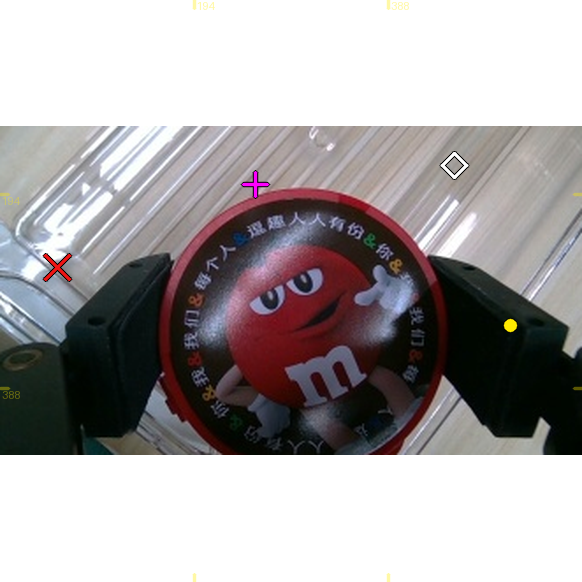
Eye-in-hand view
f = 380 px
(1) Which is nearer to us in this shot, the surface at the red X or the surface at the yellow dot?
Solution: the surface at the yellow dot
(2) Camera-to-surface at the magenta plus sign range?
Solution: 17.9 centimeters
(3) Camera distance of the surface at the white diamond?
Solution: 19.8 centimeters
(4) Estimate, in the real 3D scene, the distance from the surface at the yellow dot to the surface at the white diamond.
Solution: 15.0 centimeters
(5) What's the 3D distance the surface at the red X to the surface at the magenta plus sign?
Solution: 9.7 centimeters
